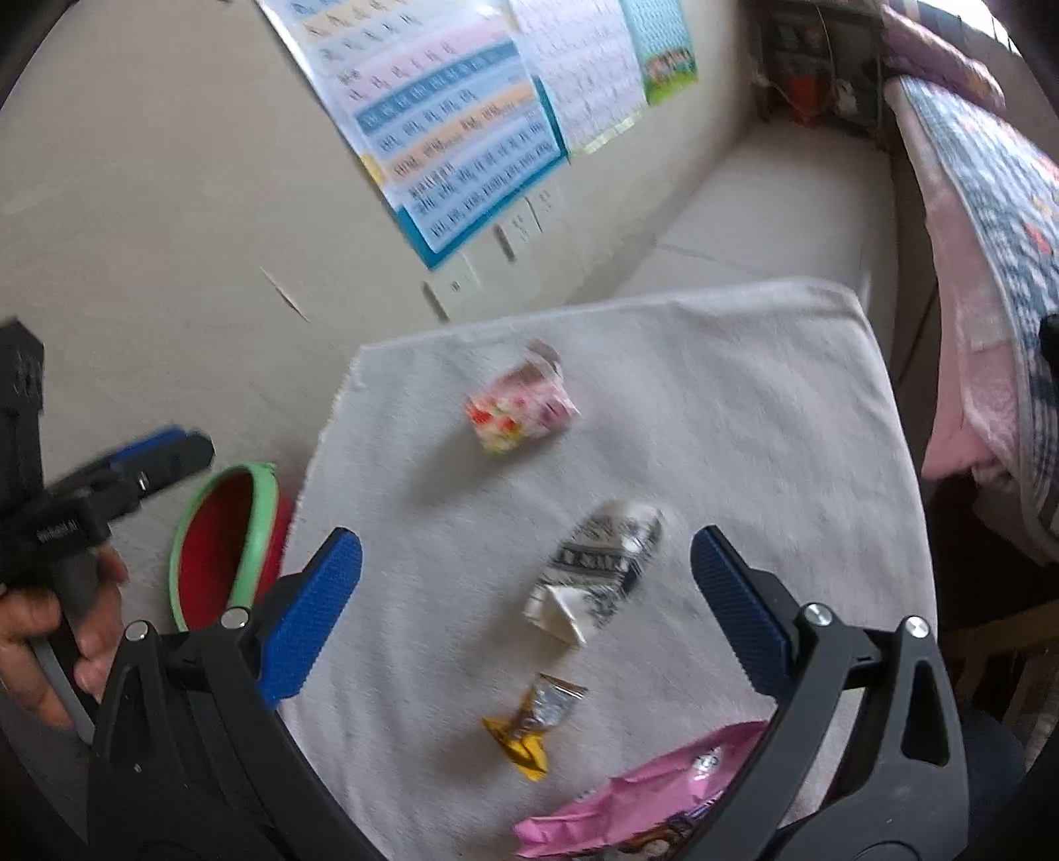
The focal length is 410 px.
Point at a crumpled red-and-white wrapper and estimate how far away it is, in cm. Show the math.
Pixel: (520, 406)
Opposite edges: (469, 420), (563, 378)
Span in the image = sqrt((563 - 469)**2 + (420 - 378)**2) = 103 px
Real span ~ 7.7 cm
Depth = focal length * real span / span in the image = 410 * 7.7 / 103 = 30.7 cm
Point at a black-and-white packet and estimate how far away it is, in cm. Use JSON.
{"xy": [599, 573], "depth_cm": 21.1}
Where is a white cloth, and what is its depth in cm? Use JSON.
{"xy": [729, 410], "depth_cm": 27.5}
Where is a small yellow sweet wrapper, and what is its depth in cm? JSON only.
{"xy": [530, 729], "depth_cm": 17.2}
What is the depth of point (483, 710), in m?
0.218
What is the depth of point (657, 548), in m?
0.244
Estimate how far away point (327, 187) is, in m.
0.431
